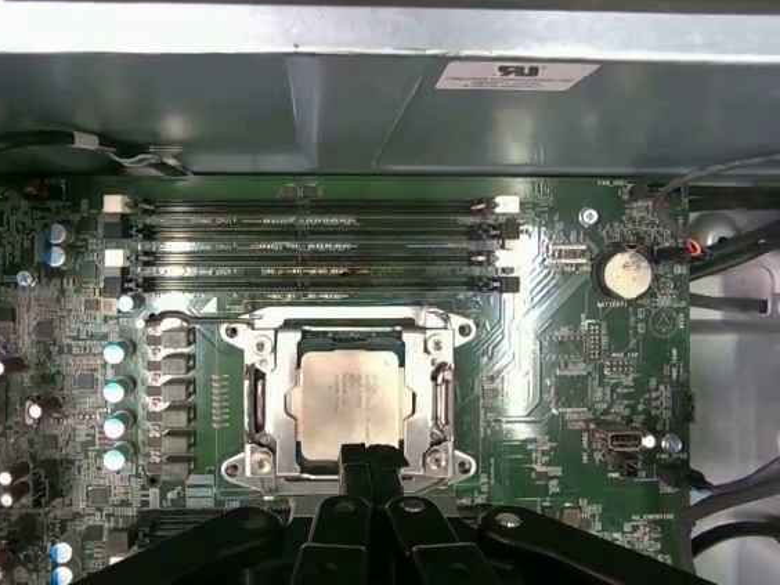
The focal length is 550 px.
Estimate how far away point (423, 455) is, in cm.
21.7
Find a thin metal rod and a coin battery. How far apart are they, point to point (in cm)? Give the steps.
Thin metal rod: at (201, 320), depth ≈ 22.0 cm
Coin battery: at (624, 271), depth ≈ 22.1 cm
Difference across the image ≈ 17.2 cm
Depth difference = 22.1 − 22.0 = 0.1 cm
Distance = √(difference across the image² + depth difference²) = √(17.2² + 0.1²) = 17.2 cm
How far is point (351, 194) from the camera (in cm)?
22.2
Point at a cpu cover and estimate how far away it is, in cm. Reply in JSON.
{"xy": [437, 398], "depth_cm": 21.8}
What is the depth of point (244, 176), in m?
0.221
